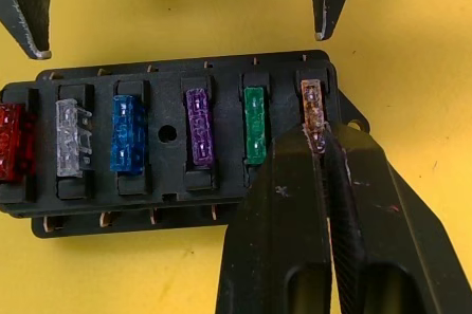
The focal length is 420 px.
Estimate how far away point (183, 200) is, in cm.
11.3
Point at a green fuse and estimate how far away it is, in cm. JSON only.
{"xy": [254, 95], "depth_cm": 11.4}
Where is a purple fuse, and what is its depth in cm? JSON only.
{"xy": [196, 96], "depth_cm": 11.5}
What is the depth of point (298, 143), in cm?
8.9
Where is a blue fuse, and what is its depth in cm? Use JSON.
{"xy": [127, 157], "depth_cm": 11.0}
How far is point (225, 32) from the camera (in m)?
0.139
